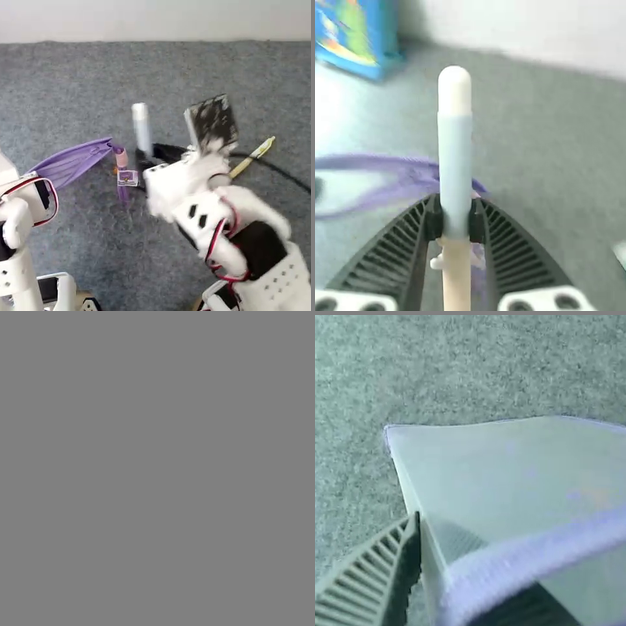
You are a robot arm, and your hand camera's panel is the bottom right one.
<question>Can you tell how far the spot at x=377, y=351 is from the camera (cm)?</question>
<answer>~29.2 centimetres</answer>
<question>Depth reading at the spot at x=474, y=393 (cm)?</question>
<answer>~29.6 centimetres</answer>
<question>At what distance from the camera does the spot at x=525, y=623 appear (cm)?</question>
<answer>~8.2 centimetres</answer>
<question>Which has the lower depth value, the spot at x=407, y=572 or the spot at x=411, y=436?</question>
<answer>the spot at x=407, y=572</answer>
<question>Find the distance between the spot at x=499, y=365 and the camera. Answer in cm.</question>
<answer>~30.4 centimetres</answer>
<question>Quick one: depth of the spot at x=433, y=350 (cm)?</question>
<answer>~29.9 centimetres</answer>
